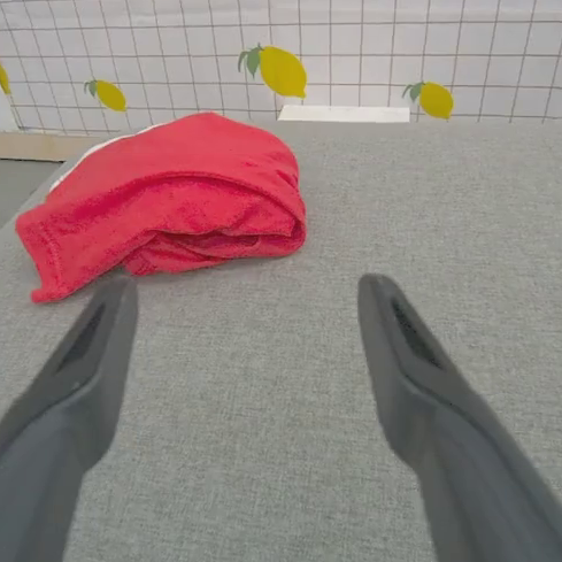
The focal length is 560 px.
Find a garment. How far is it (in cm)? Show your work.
Pixel: (179, 201)
Edge pixels: (17, 228), (297, 173)
Apparent span = √((297 − 17)² + (228 − 173)²) = 285 px
Real span ≈ 17.3 cm
Distance from the camera = focal length × real span / apparent span = 560 × 17.3 / 285 = 34.0 cm
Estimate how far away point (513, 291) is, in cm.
28.7
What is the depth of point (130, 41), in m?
0.993
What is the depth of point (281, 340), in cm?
28.3
